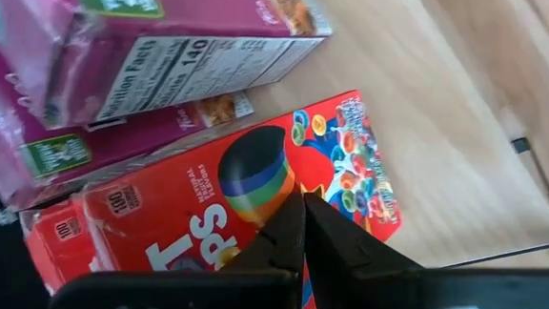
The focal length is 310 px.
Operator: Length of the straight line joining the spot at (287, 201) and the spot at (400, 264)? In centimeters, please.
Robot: roughly 4.2 centimeters
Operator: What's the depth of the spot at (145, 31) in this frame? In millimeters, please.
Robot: 72 millimeters, roughly.
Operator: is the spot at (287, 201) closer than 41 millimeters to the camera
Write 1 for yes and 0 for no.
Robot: 0
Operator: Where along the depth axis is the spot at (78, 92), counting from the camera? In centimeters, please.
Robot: 7.8 centimeters or so.
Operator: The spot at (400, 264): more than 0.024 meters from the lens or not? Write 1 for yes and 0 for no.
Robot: 1
